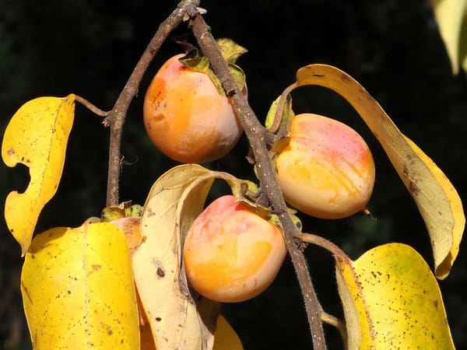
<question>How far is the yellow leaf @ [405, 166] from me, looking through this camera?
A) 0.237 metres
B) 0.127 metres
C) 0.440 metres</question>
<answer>C) 0.440 metres</answer>
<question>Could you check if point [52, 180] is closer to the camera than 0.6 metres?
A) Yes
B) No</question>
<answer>A) Yes</answer>
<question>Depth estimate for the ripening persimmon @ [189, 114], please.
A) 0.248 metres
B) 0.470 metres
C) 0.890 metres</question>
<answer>B) 0.470 metres</answer>
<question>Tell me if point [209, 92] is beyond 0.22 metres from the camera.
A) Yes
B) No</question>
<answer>A) Yes</answer>
